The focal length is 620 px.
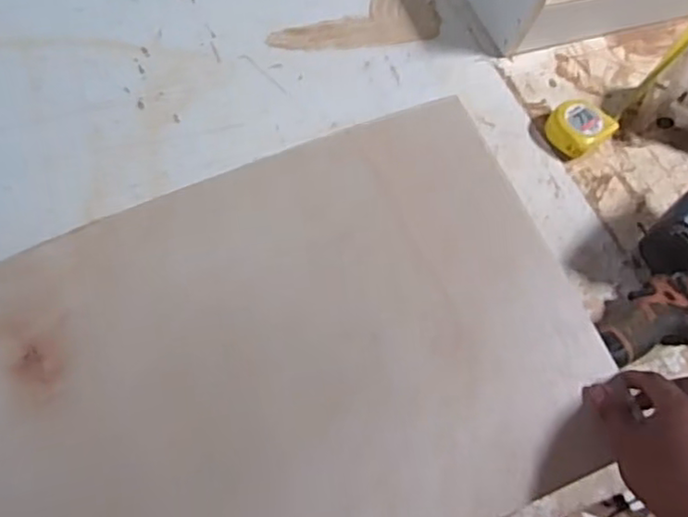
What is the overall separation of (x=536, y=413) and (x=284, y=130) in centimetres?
47.5

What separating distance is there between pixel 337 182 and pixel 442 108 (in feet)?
0.463

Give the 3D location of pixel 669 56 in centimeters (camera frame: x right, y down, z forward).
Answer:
(46.5, -29.6, 100.7)

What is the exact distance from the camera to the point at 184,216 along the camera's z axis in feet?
1.887

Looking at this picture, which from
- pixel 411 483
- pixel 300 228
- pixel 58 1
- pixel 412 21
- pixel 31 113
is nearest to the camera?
pixel 411 483

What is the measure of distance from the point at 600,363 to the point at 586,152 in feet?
1.275

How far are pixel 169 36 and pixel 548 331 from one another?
0.643 m

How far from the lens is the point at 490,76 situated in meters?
0.936

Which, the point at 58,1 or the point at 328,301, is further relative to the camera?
the point at 58,1

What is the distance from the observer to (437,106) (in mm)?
661

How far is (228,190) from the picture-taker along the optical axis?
1.924 ft

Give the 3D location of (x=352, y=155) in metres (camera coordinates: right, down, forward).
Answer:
(0.004, -0.101, 0.625)

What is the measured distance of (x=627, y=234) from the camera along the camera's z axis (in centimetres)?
86.4

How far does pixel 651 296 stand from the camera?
0.786m

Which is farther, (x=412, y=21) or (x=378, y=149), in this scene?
(x=412, y=21)

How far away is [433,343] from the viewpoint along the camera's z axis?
56.1 centimetres

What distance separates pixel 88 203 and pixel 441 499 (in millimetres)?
525

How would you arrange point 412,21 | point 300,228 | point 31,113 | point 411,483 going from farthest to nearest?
point 412,21, point 31,113, point 300,228, point 411,483

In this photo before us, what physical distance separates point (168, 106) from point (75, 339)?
0.402 meters

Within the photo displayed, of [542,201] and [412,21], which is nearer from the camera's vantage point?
[542,201]

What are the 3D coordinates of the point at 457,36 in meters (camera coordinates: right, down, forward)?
(0.159, -0.325, 0.960)

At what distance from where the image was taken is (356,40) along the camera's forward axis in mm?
933

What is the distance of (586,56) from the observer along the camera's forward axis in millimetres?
985
